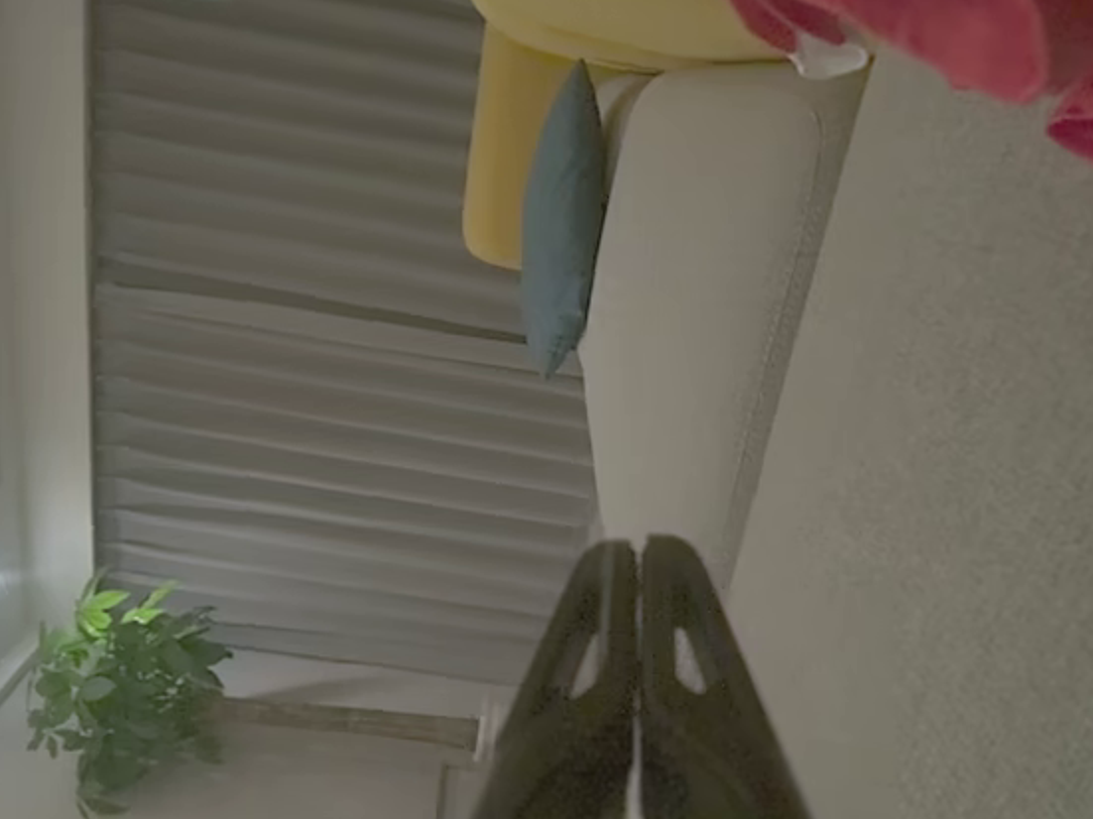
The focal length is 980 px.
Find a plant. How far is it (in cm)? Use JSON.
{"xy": [120, 685], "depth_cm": 348.4}
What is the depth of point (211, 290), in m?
3.787
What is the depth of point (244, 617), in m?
4.350
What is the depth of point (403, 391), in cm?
400.3
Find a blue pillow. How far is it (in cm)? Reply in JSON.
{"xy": [570, 163], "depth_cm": 174.3}
